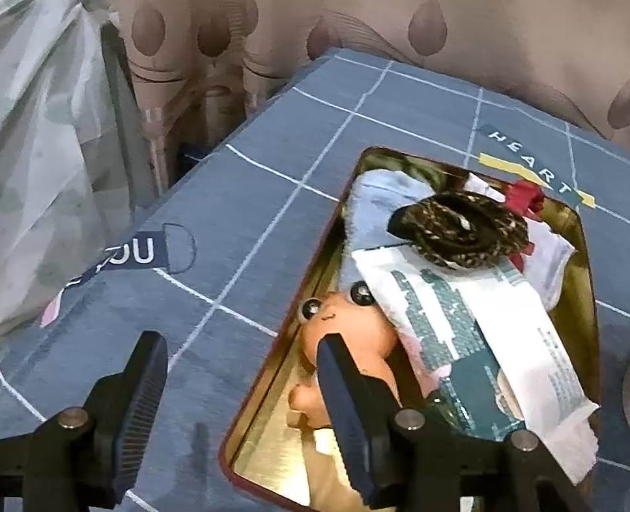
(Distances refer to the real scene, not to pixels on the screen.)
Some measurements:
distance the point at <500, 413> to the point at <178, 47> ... 0.593 metres
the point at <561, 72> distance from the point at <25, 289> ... 0.853 metres
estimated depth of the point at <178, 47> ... 0.514 metres
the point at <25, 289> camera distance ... 0.531 metres
